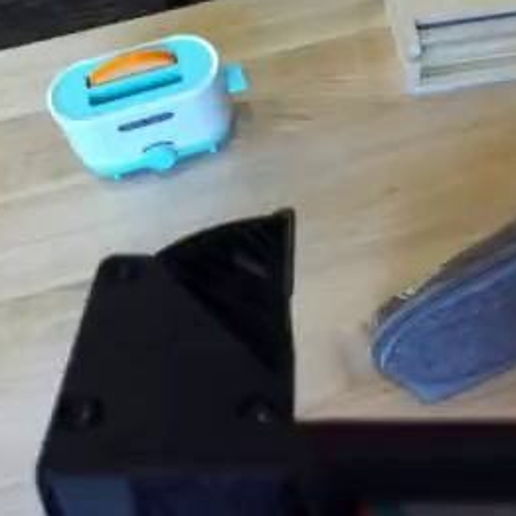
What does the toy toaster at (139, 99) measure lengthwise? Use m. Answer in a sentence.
The estimated length of the toy toaster at (139, 99) is 0.144 m.

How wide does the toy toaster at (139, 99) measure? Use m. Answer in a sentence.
The toy toaster at (139, 99) has a width of 0.098 m.

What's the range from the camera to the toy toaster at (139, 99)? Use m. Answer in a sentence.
The camera is separated from the toy toaster at (139, 99) by 0.548 m.

